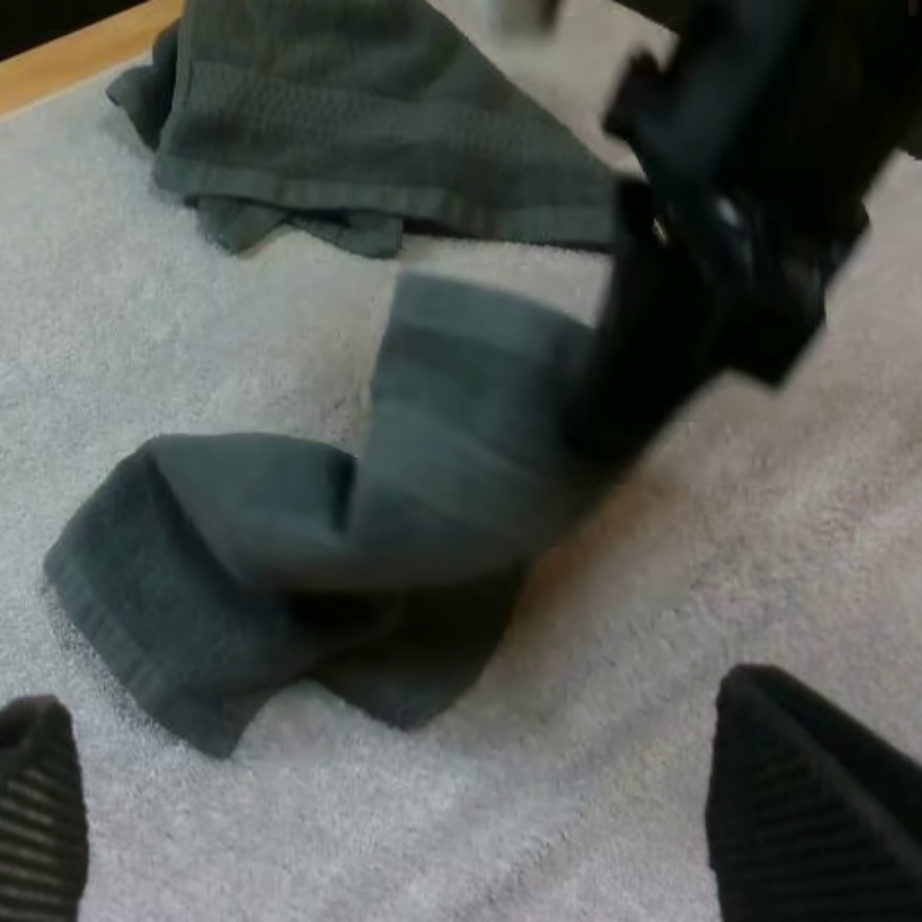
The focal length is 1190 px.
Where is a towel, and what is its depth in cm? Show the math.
Location: (335, 112)
Endpoints: (134, 124), (554, 118)
Size in the image = √((554 − 134)² + (124 − 118)²) = 420 px
True size ≈ 23.6 cm
Depth = focal length × true size / size in the image = 1190 × 23.6 / 420 = 66.9 cm
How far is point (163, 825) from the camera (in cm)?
42.9
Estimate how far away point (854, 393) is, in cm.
57.0
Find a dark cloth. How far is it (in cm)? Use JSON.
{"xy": [233, 569], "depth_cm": 41.2}
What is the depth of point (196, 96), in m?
0.627
